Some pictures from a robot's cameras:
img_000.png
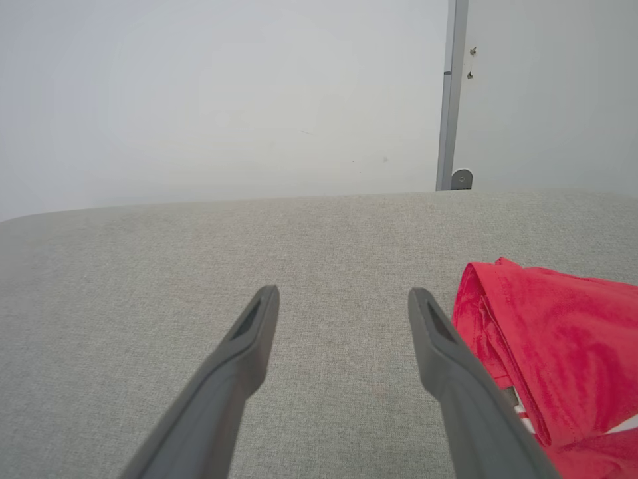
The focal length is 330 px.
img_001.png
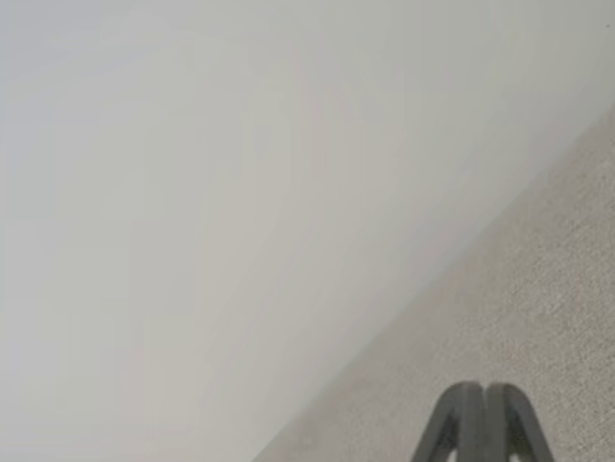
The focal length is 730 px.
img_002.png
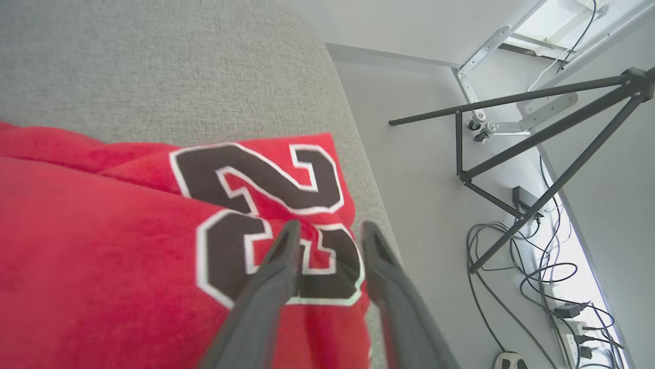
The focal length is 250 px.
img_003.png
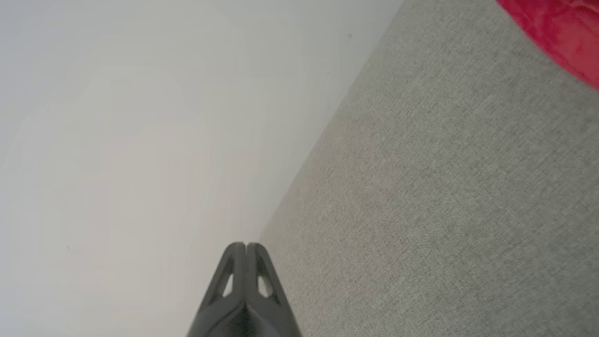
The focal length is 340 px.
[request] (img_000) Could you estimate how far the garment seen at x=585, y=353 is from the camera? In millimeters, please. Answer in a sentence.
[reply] The depth is 188 mm.
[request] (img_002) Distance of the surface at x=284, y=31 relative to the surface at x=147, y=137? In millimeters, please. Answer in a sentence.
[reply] My estimate is 203 mm.
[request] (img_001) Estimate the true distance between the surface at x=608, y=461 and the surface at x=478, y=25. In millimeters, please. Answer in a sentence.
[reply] That's roughly 411 mm.
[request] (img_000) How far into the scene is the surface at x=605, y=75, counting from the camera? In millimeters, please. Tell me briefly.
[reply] Looks like 557 mm.
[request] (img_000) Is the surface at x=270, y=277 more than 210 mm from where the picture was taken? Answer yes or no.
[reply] Yes
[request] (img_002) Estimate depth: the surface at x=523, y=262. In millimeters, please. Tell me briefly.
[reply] Roughly 999 mm.
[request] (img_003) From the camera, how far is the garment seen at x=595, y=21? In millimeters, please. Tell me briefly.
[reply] About 160 mm.
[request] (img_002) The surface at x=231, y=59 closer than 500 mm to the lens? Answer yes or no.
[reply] Yes
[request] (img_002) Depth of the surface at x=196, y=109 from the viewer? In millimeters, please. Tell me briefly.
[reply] Roughly 200 mm.
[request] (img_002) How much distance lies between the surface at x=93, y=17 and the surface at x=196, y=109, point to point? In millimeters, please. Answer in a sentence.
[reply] They're about 120 mm apart.
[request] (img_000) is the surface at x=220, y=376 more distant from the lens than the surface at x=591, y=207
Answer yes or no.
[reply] No
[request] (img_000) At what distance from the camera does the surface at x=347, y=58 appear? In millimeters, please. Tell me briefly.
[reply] About 555 mm.
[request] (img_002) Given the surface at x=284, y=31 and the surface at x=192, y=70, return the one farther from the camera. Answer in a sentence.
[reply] The surface at x=284, y=31 is the more distant one.
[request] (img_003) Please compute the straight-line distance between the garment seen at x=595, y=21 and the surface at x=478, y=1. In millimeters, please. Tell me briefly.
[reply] Approximately 101 mm.
